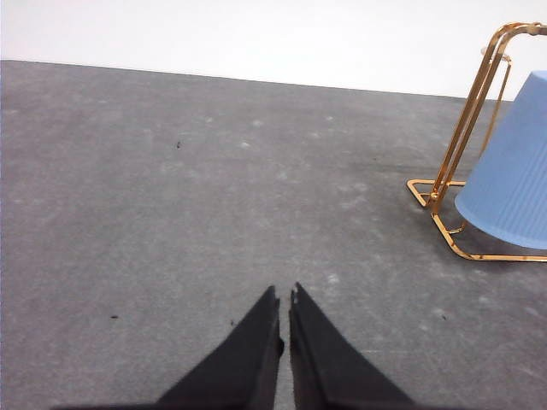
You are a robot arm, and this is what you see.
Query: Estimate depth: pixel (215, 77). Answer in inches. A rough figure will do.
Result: About 27 inches from the camera.
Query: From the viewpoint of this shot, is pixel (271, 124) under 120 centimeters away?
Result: Yes.
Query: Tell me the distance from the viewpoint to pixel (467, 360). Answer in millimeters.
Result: Roughly 247 millimeters from the viewpoint.
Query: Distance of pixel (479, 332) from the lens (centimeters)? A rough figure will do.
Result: Somewhere near 27 centimeters.
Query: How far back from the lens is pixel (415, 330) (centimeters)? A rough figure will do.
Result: It's roughly 26 centimeters from the lens.
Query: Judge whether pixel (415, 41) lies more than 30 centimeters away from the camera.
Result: Yes.
